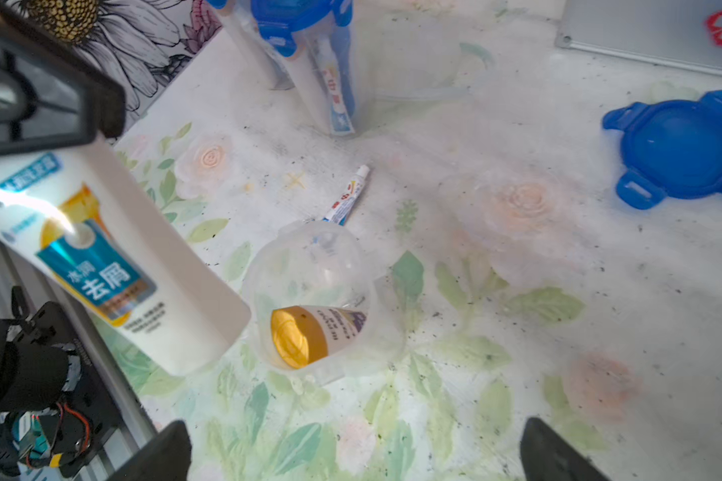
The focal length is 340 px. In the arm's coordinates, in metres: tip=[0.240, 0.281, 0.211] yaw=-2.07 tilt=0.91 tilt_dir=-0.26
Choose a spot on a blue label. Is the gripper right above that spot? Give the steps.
Blue label: at (45, 166)
Spot straight below the gripper: (426, 412)
Offset right in the picture: about -0.069 m
Offset up in the picture: about 0.060 m
Picture right, in the arm's axes = (cos(yaw), sin(yaw)) = (cos(-2.07), sin(-2.07)) = (-0.479, -0.878)
Picture up, in the arm's axes = (-sin(yaw), cos(yaw)) = (0.878, -0.479)
Move = offset right * picture right + offset up * picture up = -0.069 * (-0.479, -0.878) + 0.060 * (0.878, -0.479) = (0.086, 0.032) m
New position = tip + move = (0.240, 0.281) + (0.086, 0.032) = (0.326, 0.313) m
Length of the move = sqrt(0.086^2 + 0.032^2) = 0.092 m
Lined up (within 0.02 m)? 0.092 >= 0.02, so no
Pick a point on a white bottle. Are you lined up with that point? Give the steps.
White bottle: at (62, 203)
Spot straight below the gripper: (426, 412)
Offset right in the picture: about -0.070 m
Offset up in the picture: about 0.054 m
Picture right, in the arm's axes = (cos(yaw), sin(yaw)) = (cos(-2.07), sin(-2.07)) = (-0.479, -0.878)
Picture up, in the arm's axes = (-sin(yaw), cos(yaw)) = (0.878, -0.479)
Move = offset right * picture right + offset up * picture up = -0.070 * (-0.479, -0.878) + 0.054 * (0.878, -0.479) = (0.081, 0.036) m
New position = tip + move = (0.240, 0.281) + (0.081, 0.036) = (0.321, 0.317) m
Length of the move = sqrt(0.081^2 + 0.036^2) = 0.089 m
Lined up (within 0.02 m)? 0.089 >= 0.02, so no
